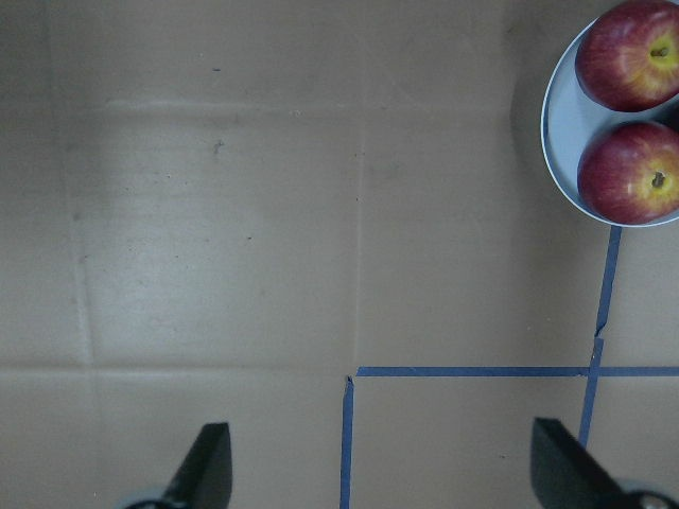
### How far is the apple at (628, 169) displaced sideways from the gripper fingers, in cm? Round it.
20 cm to the right

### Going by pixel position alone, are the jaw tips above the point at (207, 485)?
yes

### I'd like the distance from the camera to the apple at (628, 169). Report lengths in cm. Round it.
about 36 cm

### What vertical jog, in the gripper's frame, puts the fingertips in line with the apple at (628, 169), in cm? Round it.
10 cm up

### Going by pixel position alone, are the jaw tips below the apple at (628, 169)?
yes

